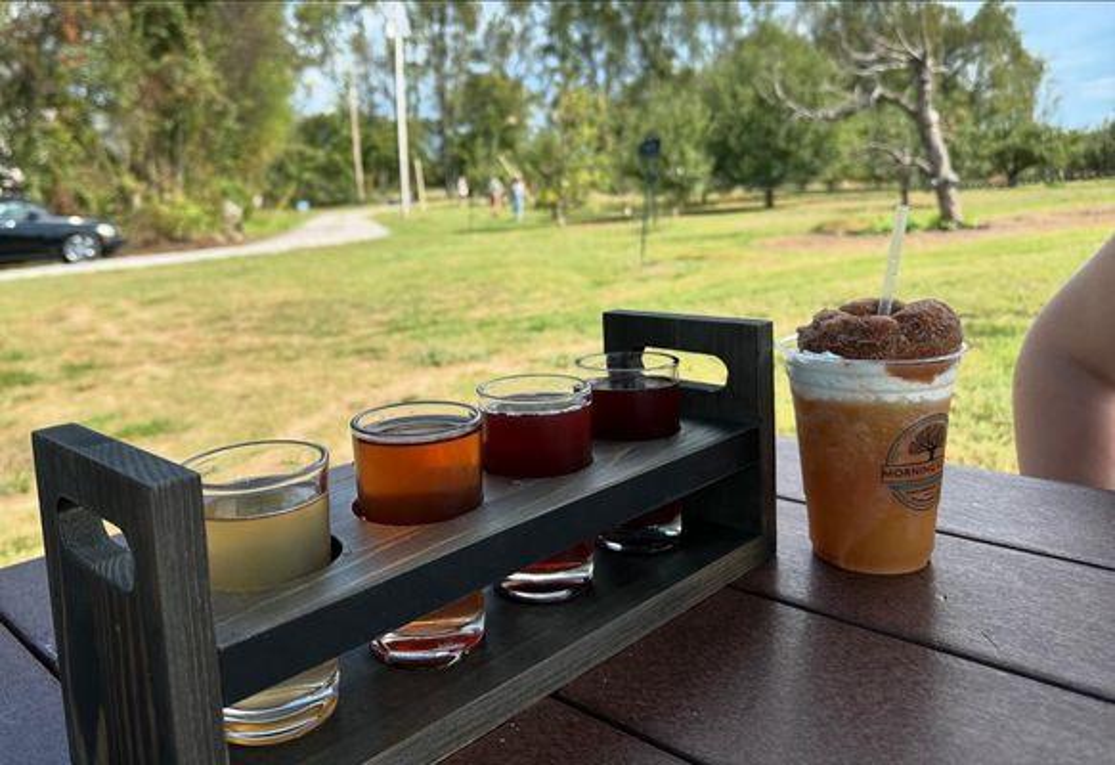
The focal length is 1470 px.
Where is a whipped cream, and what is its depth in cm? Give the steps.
Location: (865, 377)
Edges: (787, 370), (951, 383)
Span in pixels = sqrt((951 - 787)^2 + (383 - 370)^2) = 165 px
True span ≈ 8.8 cm
Distance from the camera = focal length * true span / span in pixels = 1470 * 8.8 / 165 = 78.4 cm
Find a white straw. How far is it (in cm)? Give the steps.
Location: (894, 261)
Edges: (884, 314), (903, 205)
Span in pixels = sqrt((903 - 884)^2 + (314 - 205)^2) = 111 px
True span ≈ 6.1 cm
Distance from the camera = focal length * true span / span in pixels = 1470 * 6.1 / 111 = 80.8 cm
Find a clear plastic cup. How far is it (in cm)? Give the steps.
Location: (871, 454)
Edges: (865, 360), (878, 572)
Span in pixels = sqrt((878 - 865)^2 + (572 - 360)^2) = 212 px
True span ≈ 11.5 cm
Distance from the camera = focal length * true span / span in pixels = 1470 * 11.5 / 212 = 79.7 cm
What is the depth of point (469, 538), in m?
0.653
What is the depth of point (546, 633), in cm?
71.9
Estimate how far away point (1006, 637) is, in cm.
73.4
